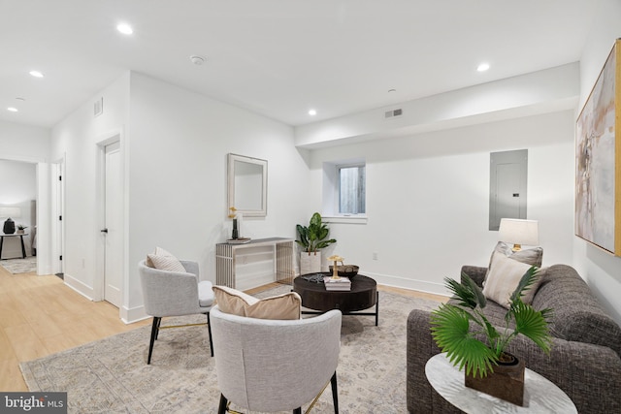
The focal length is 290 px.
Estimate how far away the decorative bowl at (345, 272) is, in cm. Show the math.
Endpoints: (329, 270), (358, 272)
Actual size ~ 31.3 cm
Size in the image = sqrt((358 - 329)**2 + (272 - 270)**2) = 29 px
Distance from the camera = focal length * actual size / size in the image = 290 * 31.3 / 29 = 313.0 cm
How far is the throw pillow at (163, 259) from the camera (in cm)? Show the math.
Endpoints: (146, 256), (186, 270)
Actual size ~ 35.1 cm
Size in the image = sqrt((186 - 146)**2 + (270 - 256)**2) = 42 px
Distance from the camera = focal length * actual size / size in the image = 290 * 35.1 / 42 = 242.4 cm
